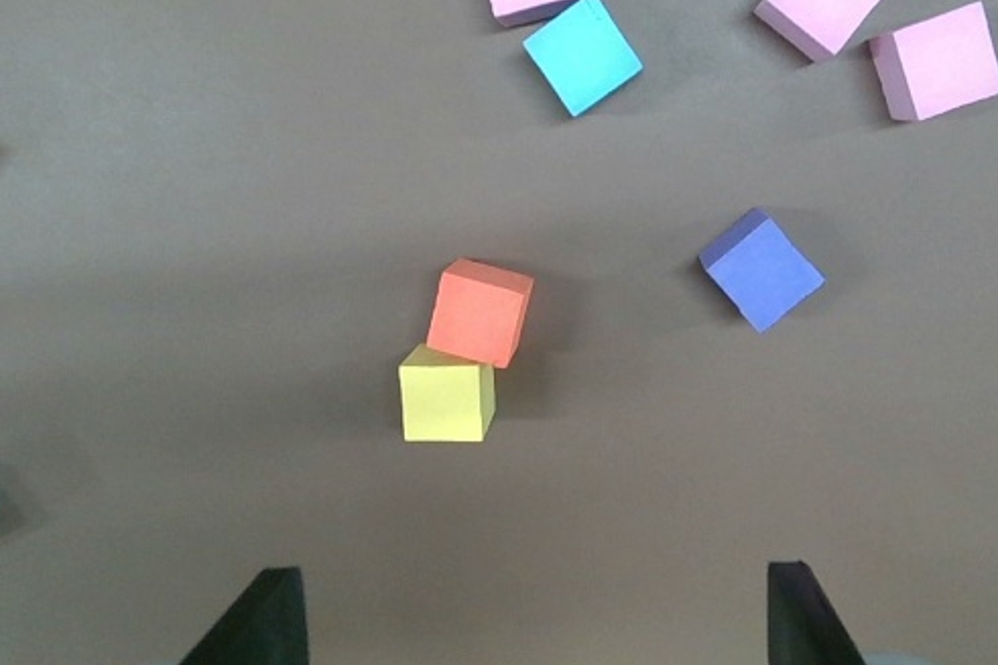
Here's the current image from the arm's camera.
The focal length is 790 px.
If the carried block seen at (755, 265) were exchanged with the light blue block seen at (582, 53), would the carried block seen at (755, 265) have to travel leftward in the camera's view? yes
To crop the carried block seen at (755, 265) out of this picture while leaving the orange block seen at (478, 312) in, which edge, left or right, should the crop come from? right
If you index the photo as a matrix with rows counted from the top, does the light blue block seen at (582, 53) sit in a later row than the orange block seen at (478, 312)? no
